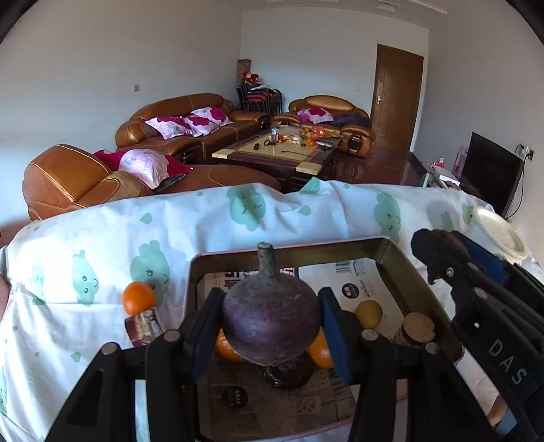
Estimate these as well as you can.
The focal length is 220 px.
Which of the coffee table at [277, 151] and the round purple fruit at [272, 326] is at the front, depth-wise? -> round purple fruit
what depth is the metal tray at [397, 264] at
(in cm) Leave out the unit. -> 20
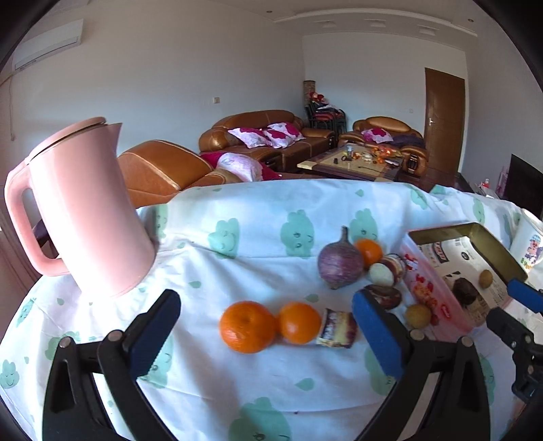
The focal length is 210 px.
Which of the purple round fruit at [340, 263] and the small jar at [336, 329] is at the front, depth-wise? -> small jar
what depth is pixel [218, 194] at
(in cm) Leave out the unit. -> 30
